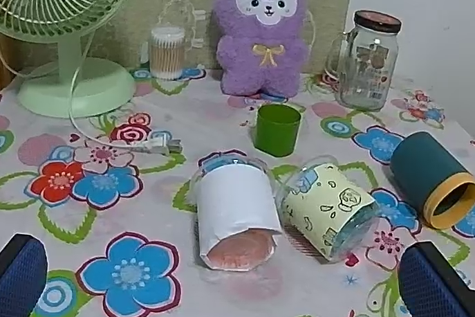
Query: If only the right half of the picture were kept, would the lid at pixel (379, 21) be cropped out?
[A] no
[B] yes
Result: A
Query: Which side edge of the image, right or left, would the lid reach first if pushed sideways along the shortest route out?
[A] left
[B] right
Result: B
Query: If the photo were read like a map with north at the top, which of the green cup or the lid would be further south?
[A] the lid
[B] the green cup
Result: B
Query: If the green cup were used as a stand-in for the size of the purple plush rabbit, would that overestimate or underestimate the size of the purple plush rabbit?
[A] overestimate
[B] underestimate
Result: B
